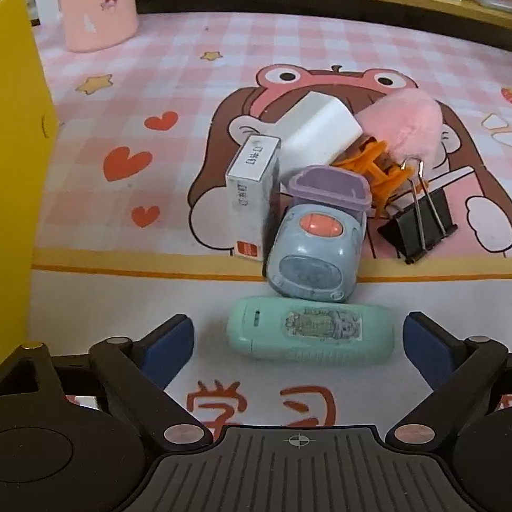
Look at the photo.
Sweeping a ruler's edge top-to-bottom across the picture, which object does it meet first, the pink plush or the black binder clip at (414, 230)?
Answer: the pink plush
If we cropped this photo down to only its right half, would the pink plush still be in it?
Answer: yes
